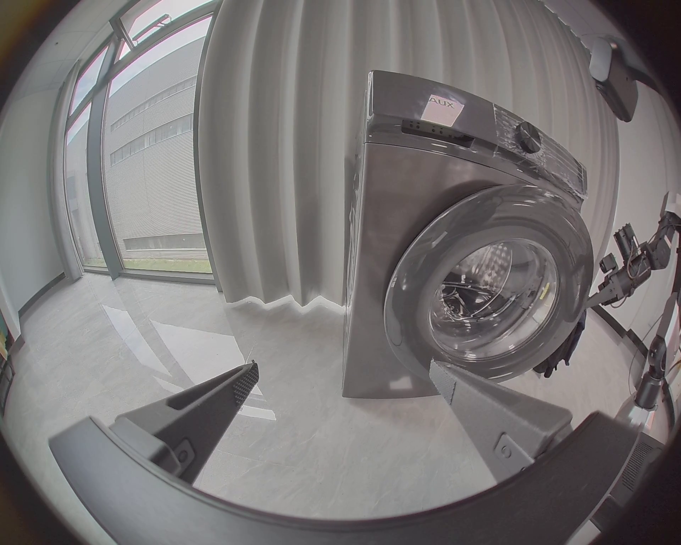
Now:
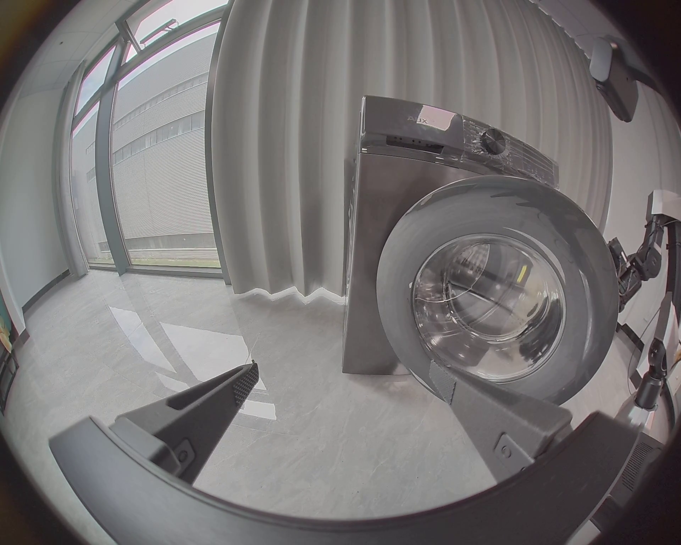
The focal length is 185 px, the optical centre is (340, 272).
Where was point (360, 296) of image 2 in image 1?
[363, 322]
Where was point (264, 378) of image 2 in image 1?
[258, 399]
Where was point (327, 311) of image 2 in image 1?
[326, 323]
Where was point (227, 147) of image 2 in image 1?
[215, 145]
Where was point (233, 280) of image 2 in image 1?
[224, 288]
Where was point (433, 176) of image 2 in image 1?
[454, 174]
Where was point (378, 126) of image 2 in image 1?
[391, 107]
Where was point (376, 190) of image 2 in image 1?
[387, 193]
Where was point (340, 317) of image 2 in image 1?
[340, 330]
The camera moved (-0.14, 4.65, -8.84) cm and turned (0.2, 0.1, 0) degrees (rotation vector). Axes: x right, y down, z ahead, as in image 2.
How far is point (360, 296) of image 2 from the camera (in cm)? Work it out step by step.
Same point in image 1: (363, 322)
Lens distortion: small
With the camera's turn undone = (363, 322) rotated by (-0.2, -0.1, 0) degrees = (363, 323)
Parallax in y = 323 − 296 = 27 px
Pixels from centre = 323 − 272 = 51 px
Depth = (focal length × move down − pixels from centre × move ahead) ÷ parallax = (185 × 4.65 − 51 × (-8.84)) ÷ 27 = (860.25 − (-450.84)) ÷ 27 = 1311.09 ÷ 27 = 48.6 cm
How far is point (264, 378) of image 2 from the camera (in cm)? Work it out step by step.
Same point in image 1: (258, 399)
Lens distortion: too large to triangulate
Depth ≈ 61.9 cm
